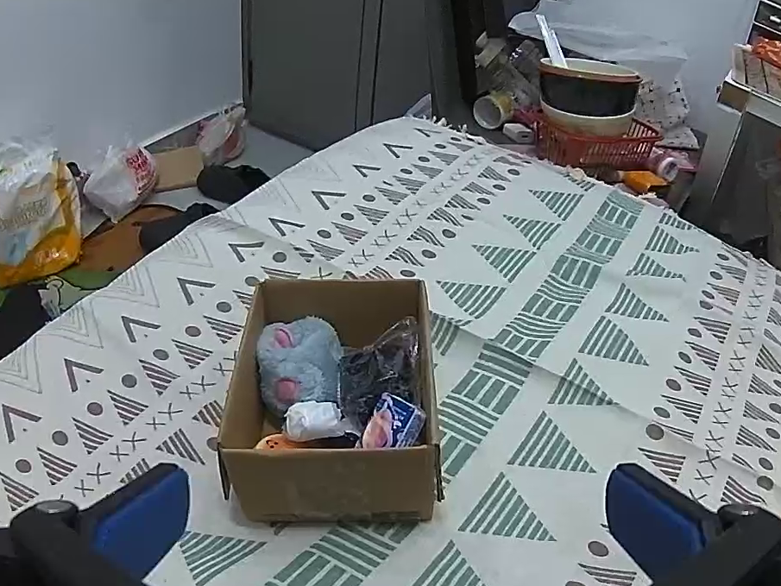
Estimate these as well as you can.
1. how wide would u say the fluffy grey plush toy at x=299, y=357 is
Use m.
0.07m.
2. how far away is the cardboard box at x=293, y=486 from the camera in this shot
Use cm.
44cm.
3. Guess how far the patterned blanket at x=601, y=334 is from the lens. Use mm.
653mm.
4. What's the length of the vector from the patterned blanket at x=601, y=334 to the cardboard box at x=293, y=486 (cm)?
37cm.
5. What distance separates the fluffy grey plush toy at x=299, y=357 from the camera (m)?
0.53m.
